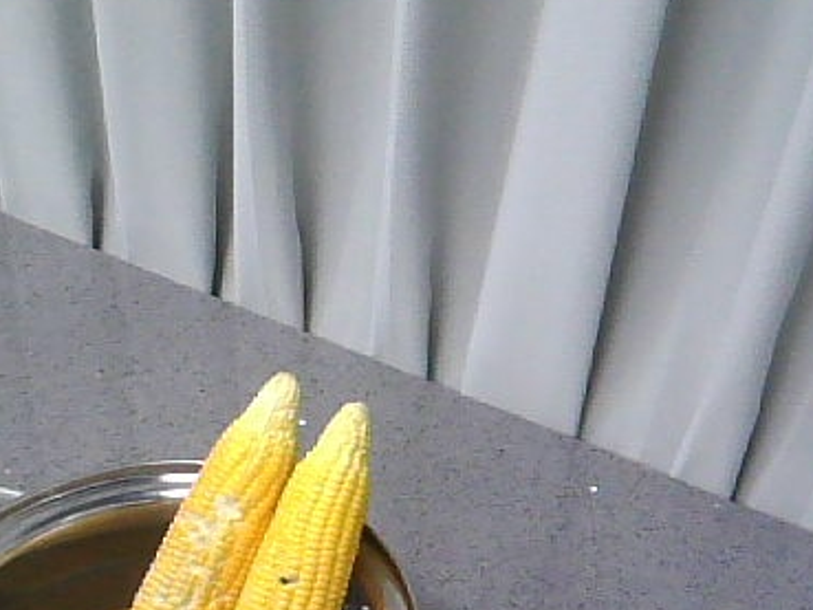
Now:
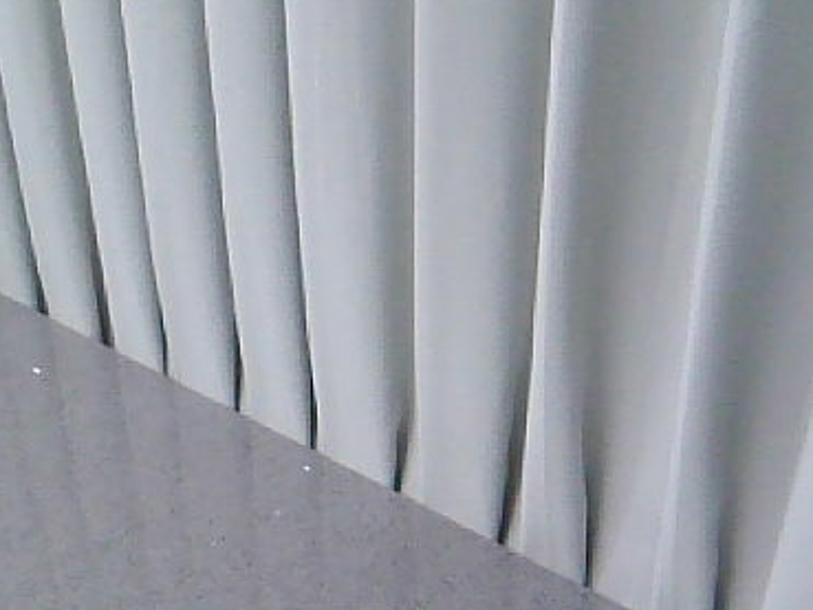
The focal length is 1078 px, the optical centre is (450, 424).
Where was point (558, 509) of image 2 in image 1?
[272, 254]
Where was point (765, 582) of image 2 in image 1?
[473, 310]
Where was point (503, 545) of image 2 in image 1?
[218, 295]
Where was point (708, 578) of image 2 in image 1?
[421, 310]
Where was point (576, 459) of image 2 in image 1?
[287, 201]
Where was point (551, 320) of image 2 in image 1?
[251, 51]
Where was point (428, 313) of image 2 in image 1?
[113, 46]
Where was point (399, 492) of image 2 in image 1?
[101, 248]
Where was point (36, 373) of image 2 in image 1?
out of view
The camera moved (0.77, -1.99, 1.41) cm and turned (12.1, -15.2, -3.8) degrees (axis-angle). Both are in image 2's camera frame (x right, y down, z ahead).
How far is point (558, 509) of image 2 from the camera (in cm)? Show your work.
In image 1: (272, 254)
Lens distortion: small
Without the rotation = (272, 254) rotated by (-12.1, 15.2, 3.8) degrees = (565, 483)
Parallax in y = 483 - 509 = -26 px
Pixels from centre = 483 - 424 = 59 px
Depth = (focal length * move down - pixels from centre * move ahead) / parallax = (1078 * (-1.99) - 59 * 1.41) / (-26) = (-2145.22 - 83.19) / (-26) = -2228.41 / (-26) = 85.7 cm
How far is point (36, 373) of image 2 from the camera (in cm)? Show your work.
In image 1: out of view, so can't triangulate
Depth: about 126.1 cm
